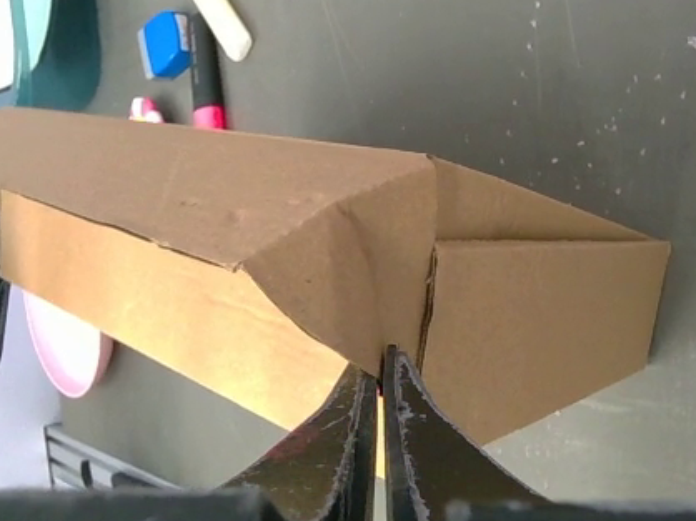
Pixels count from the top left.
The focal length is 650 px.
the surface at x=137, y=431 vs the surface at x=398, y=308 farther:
surface at x=137, y=431
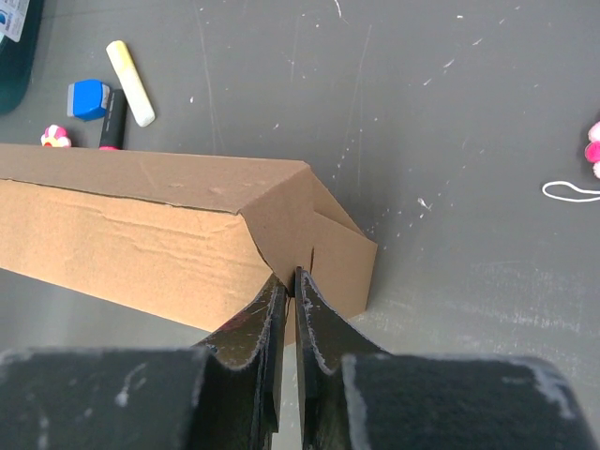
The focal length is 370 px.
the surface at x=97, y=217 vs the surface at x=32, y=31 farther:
surface at x=32, y=31
